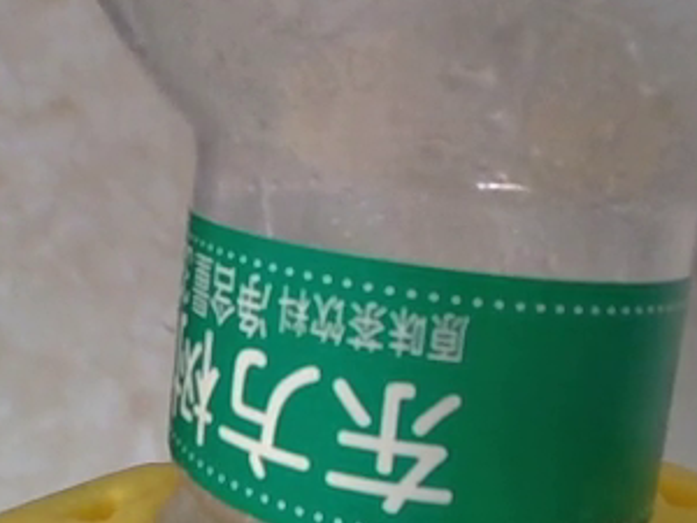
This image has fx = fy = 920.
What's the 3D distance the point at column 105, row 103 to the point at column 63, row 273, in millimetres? Approximately 89 millimetres.
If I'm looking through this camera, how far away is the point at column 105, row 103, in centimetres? I'd say 39.9 centimetres.
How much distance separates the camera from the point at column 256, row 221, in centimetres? The depth is 6.3 centimetres.
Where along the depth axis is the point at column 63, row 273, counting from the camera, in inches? Looks like 13.7 inches.
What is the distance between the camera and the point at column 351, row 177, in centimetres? Maybe 5.9 centimetres.
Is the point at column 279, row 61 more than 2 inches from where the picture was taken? yes
